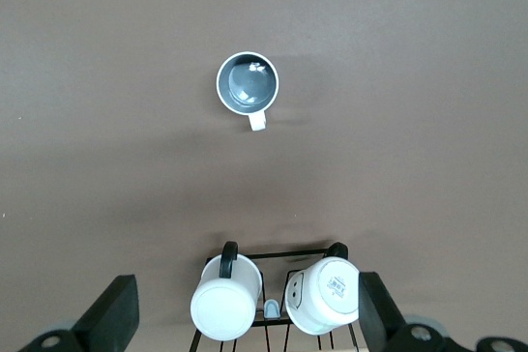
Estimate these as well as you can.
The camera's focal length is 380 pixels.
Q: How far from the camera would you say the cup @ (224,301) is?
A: about 48.3 centimeters
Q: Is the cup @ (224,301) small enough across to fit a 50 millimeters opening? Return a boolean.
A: false
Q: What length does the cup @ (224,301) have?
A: about 11.7 centimeters
